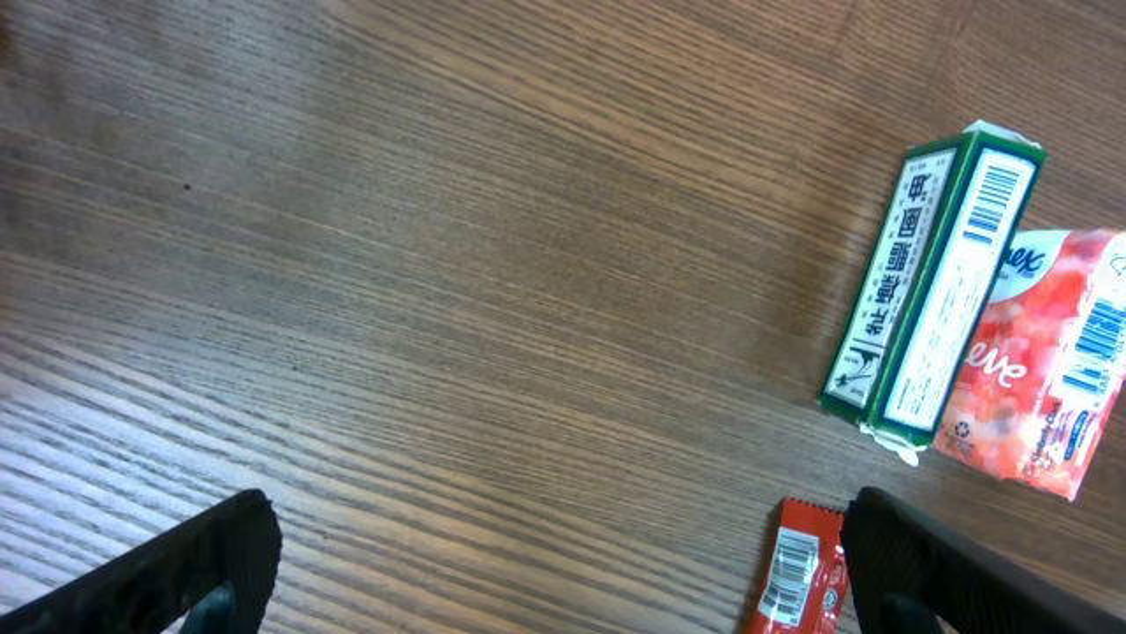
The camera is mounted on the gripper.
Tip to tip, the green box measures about 9.7 cm.
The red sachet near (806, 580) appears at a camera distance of 20.3 cm.
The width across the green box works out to 3.7 cm.
